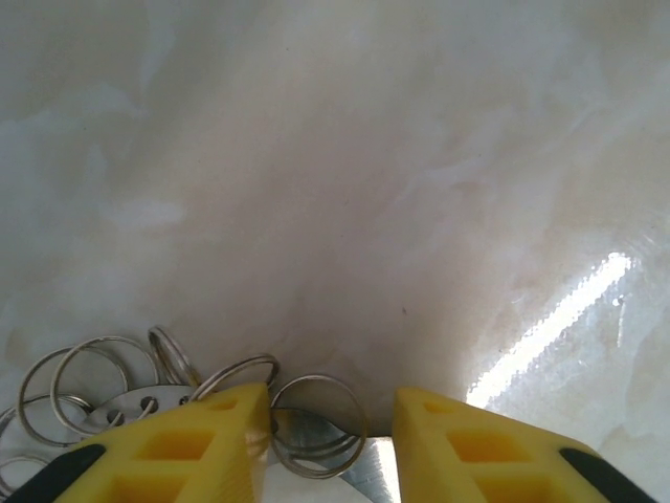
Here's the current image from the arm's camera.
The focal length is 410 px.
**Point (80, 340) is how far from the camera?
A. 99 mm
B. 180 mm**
A. 99 mm

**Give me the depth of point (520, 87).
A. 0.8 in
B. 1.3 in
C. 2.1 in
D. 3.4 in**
D. 3.4 in

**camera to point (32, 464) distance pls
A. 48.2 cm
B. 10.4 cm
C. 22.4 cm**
B. 10.4 cm

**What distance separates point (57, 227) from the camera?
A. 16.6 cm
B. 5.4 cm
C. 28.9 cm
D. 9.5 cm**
D. 9.5 cm

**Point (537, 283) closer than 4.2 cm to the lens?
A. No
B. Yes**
A. No

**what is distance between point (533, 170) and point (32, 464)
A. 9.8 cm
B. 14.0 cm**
B. 14.0 cm

